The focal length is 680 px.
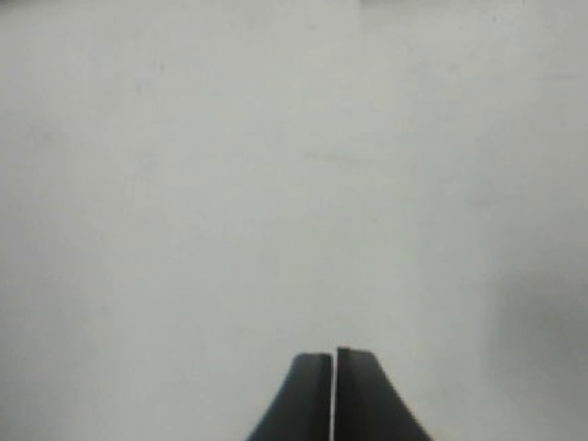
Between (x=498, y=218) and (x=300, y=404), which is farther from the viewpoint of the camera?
(x=498, y=218)

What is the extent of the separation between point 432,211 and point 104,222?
12.7 cm

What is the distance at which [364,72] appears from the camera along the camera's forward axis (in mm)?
215

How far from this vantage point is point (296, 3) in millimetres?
229

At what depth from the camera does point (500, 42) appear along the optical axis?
0.641ft

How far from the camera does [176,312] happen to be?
0.24 metres

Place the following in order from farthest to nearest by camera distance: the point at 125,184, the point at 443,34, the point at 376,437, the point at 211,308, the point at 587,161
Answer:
1. the point at 125,184
2. the point at 211,308
3. the point at 443,34
4. the point at 587,161
5. the point at 376,437

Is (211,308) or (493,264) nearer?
(493,264)

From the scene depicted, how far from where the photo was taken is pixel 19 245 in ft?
0.91

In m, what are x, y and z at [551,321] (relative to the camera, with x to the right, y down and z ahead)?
(0.069, 0.027, 0.180)

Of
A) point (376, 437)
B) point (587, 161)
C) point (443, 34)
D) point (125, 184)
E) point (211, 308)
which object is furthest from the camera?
point (125, 184)

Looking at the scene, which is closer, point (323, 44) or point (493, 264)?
point (493, 264)

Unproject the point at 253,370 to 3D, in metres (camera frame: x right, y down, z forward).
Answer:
(-0.013, 0.049, 0.221)

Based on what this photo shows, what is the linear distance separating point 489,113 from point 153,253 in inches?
4.98

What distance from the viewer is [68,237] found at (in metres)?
0.27

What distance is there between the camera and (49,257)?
270mm

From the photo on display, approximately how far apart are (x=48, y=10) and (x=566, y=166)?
204 mm

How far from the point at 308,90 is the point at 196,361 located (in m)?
0.10

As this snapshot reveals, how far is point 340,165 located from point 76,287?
115 millimetres

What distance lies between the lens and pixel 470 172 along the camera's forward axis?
195 mm

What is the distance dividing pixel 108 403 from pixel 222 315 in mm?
57

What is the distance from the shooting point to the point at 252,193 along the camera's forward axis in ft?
0.76

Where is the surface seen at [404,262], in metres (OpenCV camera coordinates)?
(0.033, 0.012, 0.201)
